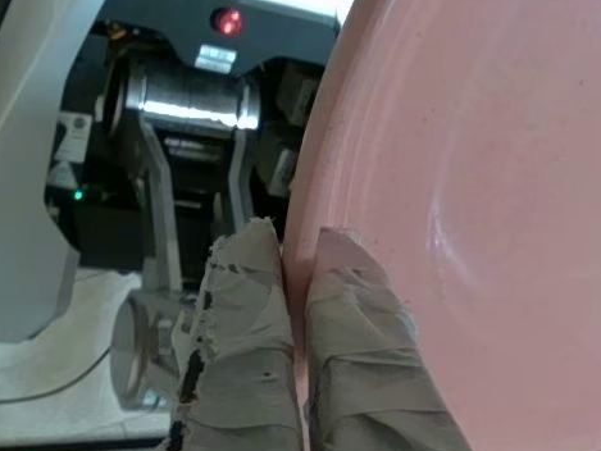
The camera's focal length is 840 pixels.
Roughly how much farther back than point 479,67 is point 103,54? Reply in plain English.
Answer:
Behind point 479,67, at a greater camera distance, sits point 103,54, by 0.784 metres.
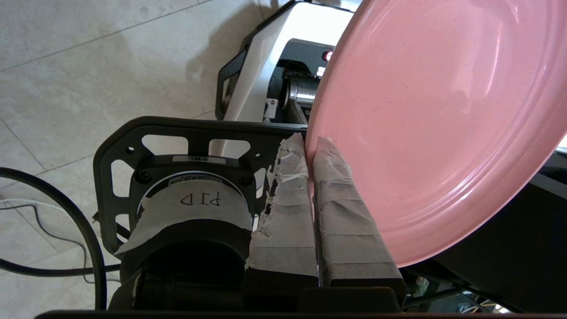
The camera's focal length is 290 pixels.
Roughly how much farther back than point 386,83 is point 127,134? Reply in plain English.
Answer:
Behind point 386,83, at a greater camera distance, sits point 127,134, by 0.060 metres.
